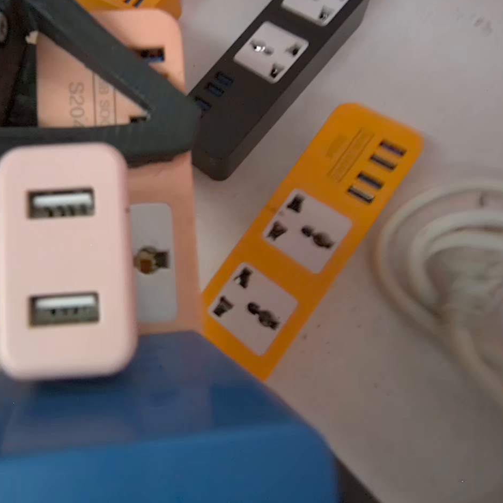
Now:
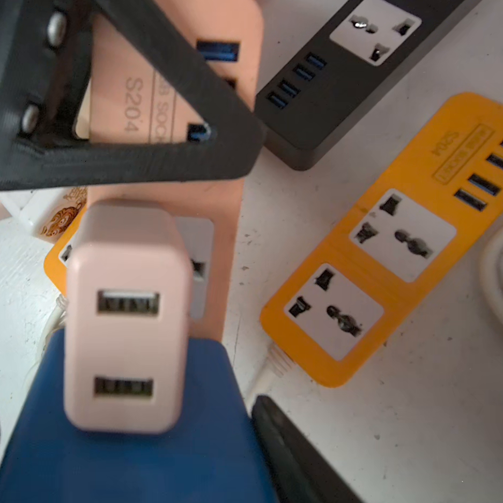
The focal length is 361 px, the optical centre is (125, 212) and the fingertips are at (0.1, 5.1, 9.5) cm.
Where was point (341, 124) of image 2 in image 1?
[249, 133]
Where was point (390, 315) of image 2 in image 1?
[303, 306]
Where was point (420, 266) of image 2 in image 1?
[324, 258]
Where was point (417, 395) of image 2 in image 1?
[336, 383]
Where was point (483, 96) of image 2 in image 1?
[362, 106]
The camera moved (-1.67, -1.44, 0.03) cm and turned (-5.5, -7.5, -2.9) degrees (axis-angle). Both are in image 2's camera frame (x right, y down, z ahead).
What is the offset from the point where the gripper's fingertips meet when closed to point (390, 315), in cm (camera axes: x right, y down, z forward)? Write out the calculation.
Same point in image 1: (303, 306)
Lens distortion: small
Corrected for the turn = (303, 306) rotated by (5.5, 7.5, 2.9) degrees = (357, 286)
Shift in x = 357 - 390 = -33 px
Pixels from centre = 357 - 125 = 232 px
Depth = (focal length * move right - pixels from centre * move ahead) / shift = (361 * (-1.67) - 232 * 0.03) / (-33) = (-602.87 - 6.96) / (-33) = -609.83 / (-33) = 18.5 cm
Right of the camera: about 13.6 cm
Down from the camera: about 4.9 cm
Offset = (right, down, depth) - fingertips = (13.6, 4.9, 18.5) - (0.1, 5.1, 9.5) = (13.5, -0.2, 9.0) cm
If I closed now, would that point be between the fingertips? no
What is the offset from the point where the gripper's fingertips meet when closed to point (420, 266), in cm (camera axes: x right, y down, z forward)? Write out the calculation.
Same point in image 1: (324, 258)
Lens distortion: small
Corrected for the turn = (324, 258) rotated by (5.5, 7.5, 2.9) degrees = (386, 238)
Shift in x = 386 - 420 = -34 px
Pixels from centre = 386 - 125 = 261 px
Depth = (focal length * move right - pixels from centre * move ahead) / shift = (361 * (-1.67) - 261 * 0.03) / (-34) = (-602.87 - 7.83) / (-34) = -610.7 / (-34) = 18.0 cm
Right of the camera: about 14.7 cm
Down from the camera: about 2.5 cm
Offset = (right, down, depth) - fingertips = (14.7, 2.5, 18.0) - (0.1, 5.1, 9.5) = (14.6, -2.6, 8.5) cm
If I closed now, would that point be between the fingertips? no
